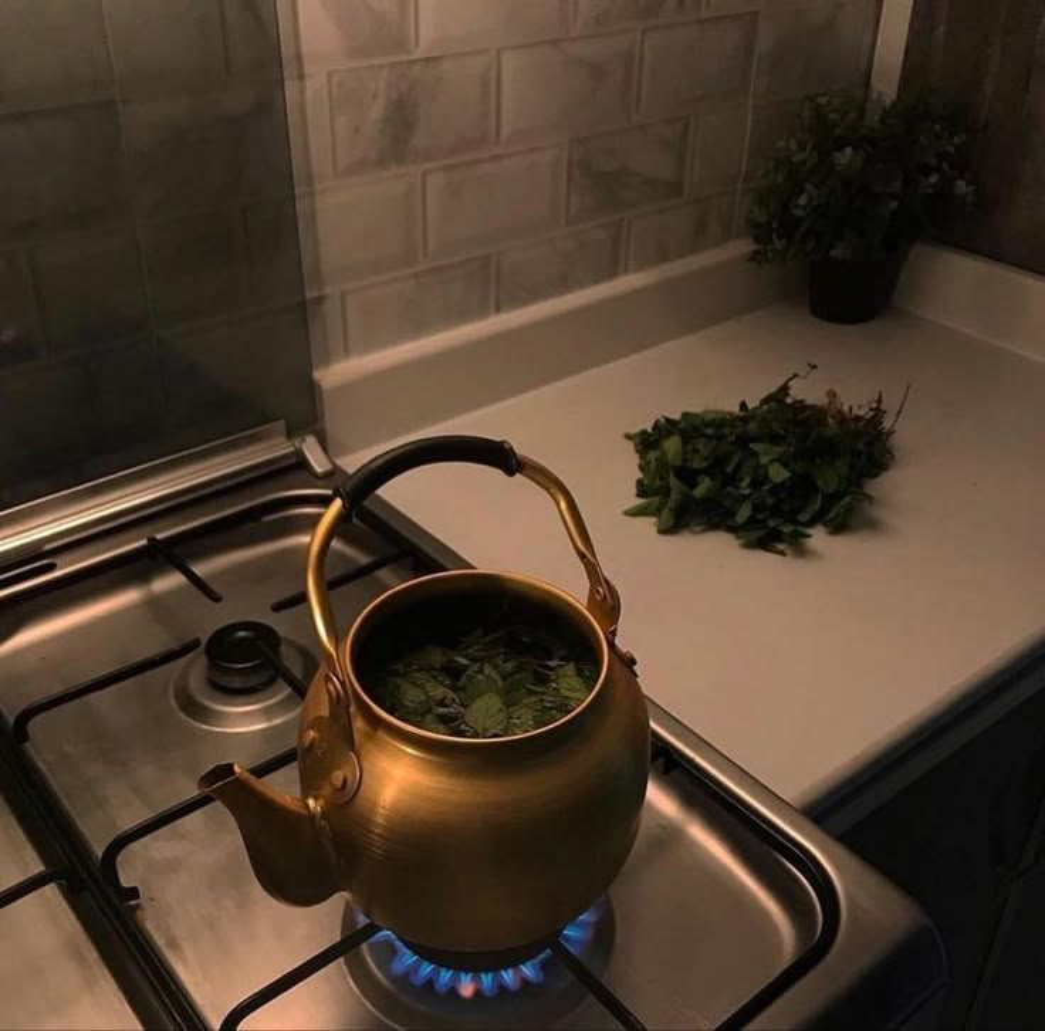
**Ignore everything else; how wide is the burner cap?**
about 51 mm

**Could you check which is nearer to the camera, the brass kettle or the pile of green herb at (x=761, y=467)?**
the brass kettle

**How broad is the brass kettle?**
about 217 mm

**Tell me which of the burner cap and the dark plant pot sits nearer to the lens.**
the burner cap

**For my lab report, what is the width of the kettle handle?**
about 139 mm

